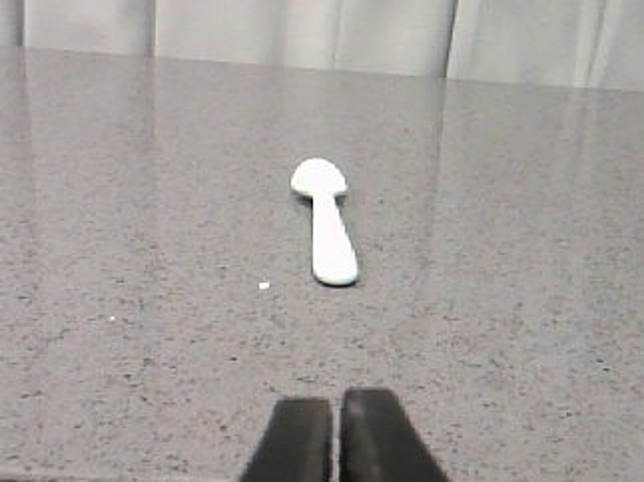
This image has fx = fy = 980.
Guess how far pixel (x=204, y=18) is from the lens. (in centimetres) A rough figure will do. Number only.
90

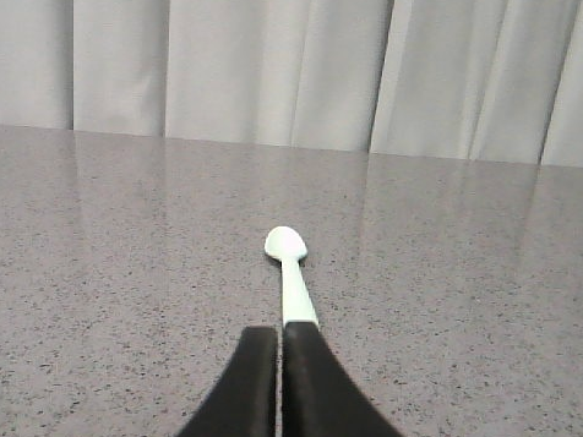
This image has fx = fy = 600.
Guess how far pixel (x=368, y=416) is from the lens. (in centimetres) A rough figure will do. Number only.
9

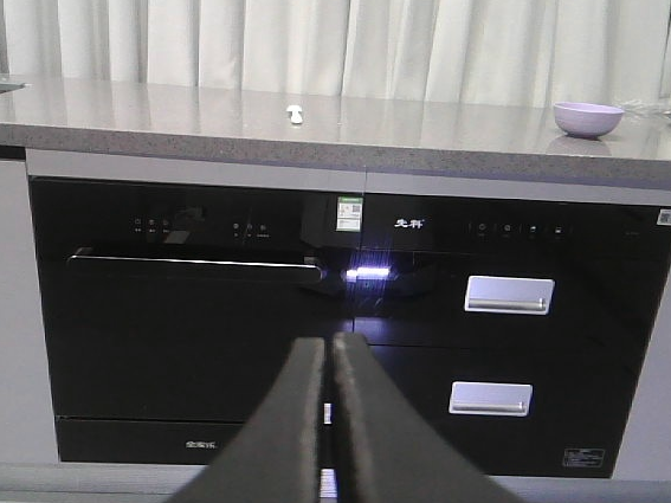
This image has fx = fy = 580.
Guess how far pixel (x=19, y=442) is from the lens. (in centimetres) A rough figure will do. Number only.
122

